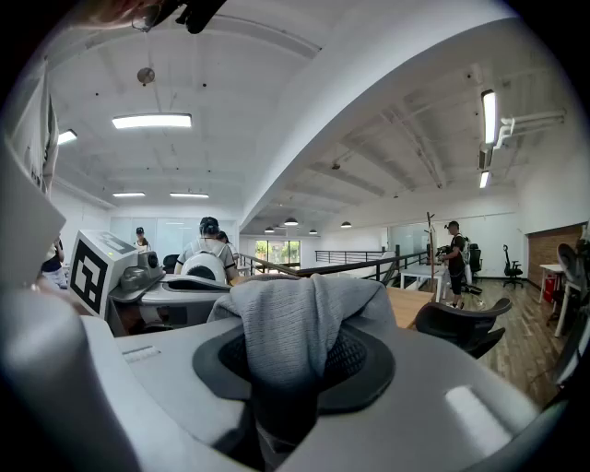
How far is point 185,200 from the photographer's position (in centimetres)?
462.5

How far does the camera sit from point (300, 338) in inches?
3.35

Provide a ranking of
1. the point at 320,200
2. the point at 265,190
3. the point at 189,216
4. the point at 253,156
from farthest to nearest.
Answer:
the point at 320,200, the point at 189,216, the point at 253,156, the point at 265,190

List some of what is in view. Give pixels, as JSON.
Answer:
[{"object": "cloth", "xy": [300, 324]}]

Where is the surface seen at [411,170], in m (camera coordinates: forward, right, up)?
(3.542, 3.865, 2.309)

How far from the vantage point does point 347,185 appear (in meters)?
5.328

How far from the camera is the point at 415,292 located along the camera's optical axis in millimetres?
1186

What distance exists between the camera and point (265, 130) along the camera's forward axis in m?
2.647

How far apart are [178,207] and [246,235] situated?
3.865 metres

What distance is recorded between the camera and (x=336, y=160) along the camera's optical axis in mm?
2753

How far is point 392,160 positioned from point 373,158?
0.688 metres

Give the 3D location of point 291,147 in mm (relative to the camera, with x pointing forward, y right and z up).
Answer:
(1501, -39, 1104)

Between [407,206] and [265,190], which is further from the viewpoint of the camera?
[407,206]

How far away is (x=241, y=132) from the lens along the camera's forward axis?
2.682 metres

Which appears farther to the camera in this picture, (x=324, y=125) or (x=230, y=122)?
(x=230, y=122)

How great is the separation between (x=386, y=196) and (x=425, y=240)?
2.789 meters

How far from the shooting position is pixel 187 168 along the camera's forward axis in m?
3.693

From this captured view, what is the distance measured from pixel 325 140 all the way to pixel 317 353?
1425 millimetres
